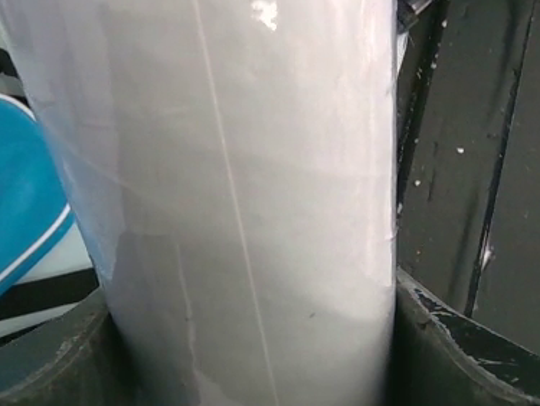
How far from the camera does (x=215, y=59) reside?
7.4 cm

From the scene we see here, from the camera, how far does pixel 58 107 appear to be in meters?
0.084

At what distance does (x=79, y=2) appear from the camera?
0.072m

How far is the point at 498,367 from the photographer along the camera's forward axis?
8.1 centimetres

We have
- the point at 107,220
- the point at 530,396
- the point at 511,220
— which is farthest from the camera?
the point at 511,220

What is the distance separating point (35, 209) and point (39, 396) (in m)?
0.270

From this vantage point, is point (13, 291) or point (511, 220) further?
point (511, 220)

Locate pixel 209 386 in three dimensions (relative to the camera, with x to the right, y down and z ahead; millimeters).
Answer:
(-11, 33, 102)

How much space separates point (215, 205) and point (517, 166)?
1.109 ft

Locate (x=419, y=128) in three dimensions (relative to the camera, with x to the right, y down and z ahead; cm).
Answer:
(10.0, -5.0, 37.7)

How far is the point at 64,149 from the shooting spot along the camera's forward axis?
0.089m

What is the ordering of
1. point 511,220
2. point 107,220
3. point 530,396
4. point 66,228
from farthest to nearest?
point 511,220 > point 66,228 > point 107,220 > point 530,396

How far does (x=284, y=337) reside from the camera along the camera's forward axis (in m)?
0.096

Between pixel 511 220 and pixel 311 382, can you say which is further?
pixel 511 220

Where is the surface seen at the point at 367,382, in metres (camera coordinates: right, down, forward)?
(0.019, 0.036, 0.111)

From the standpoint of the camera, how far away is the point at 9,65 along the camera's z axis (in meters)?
0.354

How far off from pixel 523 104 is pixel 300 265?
34.4 centimetres

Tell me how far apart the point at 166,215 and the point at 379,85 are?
1.53 inches

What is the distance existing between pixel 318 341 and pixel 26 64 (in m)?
0.065

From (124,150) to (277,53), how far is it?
0.086ft

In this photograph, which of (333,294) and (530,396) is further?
(333,294)

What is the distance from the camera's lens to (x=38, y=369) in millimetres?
82

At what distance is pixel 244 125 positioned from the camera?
79 mm
